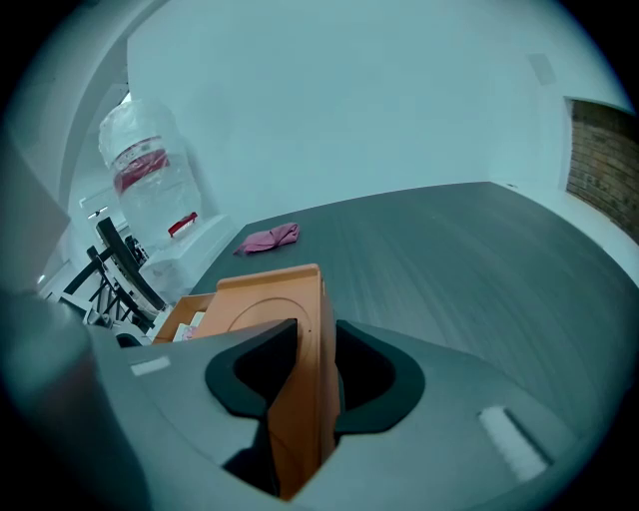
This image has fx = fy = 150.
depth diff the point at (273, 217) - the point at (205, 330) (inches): 17.7
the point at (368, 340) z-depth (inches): 2.7
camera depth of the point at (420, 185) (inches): 19.4
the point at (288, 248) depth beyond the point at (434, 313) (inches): 8.2
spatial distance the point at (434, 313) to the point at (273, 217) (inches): 22.3
